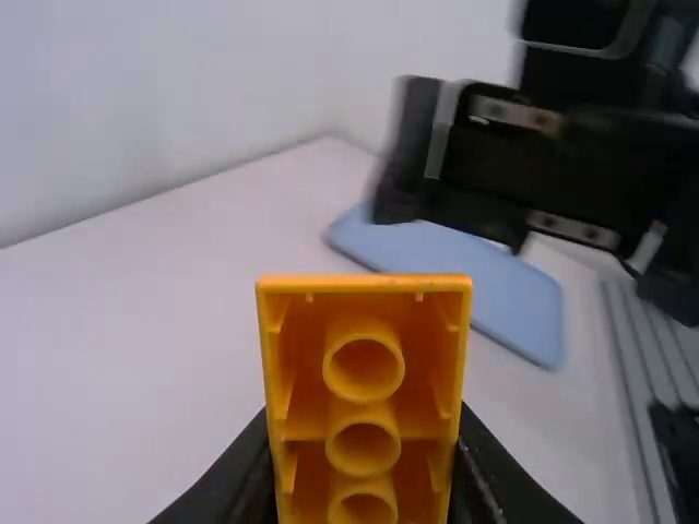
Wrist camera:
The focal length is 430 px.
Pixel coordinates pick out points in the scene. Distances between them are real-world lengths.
How far does the spot at column 336, row 75 sit from the spot at column 637, row 507?
Answer: 87.4 cm
camera to the spot at column 62, row 63 longer than camera to the spot at column 570, row 237? (Y/N)
Answer: Y
Give an estimate of the distance between the spot at column 24, row 444 and the spot at column 570, row 237.
Answer: 36.1 cm
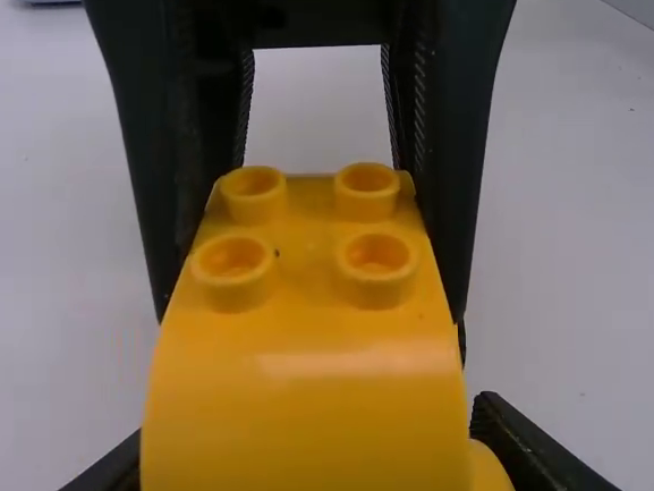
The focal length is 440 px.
How far does the spot at column 498, row 214 sit from the spot at column 302, row 142?
Answer: 9.0 cm
camera to the spot at column 151, row 306 longer than camera to the spot at column 498, row 214? (Y/N)
Answer: N
Give an estimate of the distance between the spot at column 109, row 408 and the spot at column 151, row 306.
Answer: 3.2 cm
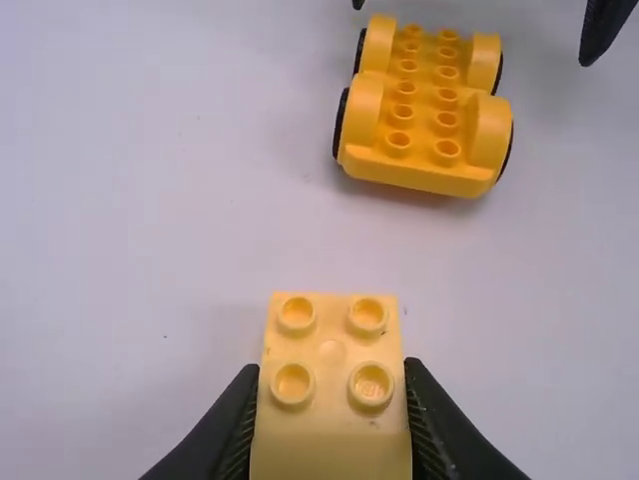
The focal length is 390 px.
How far does the spot at column 101, row 426 sit from the spot at column 6, row 208?
Answer: 8.5 cm
camera to the spot at column 6, row 208 longer than camera to the spot at column 101, row 426? (Y/N)
Answer: Y
Give an estimate of the distance between the spot at column 75, row 165 and the spot at column 272, row 268.
Answer: 8.7 cm
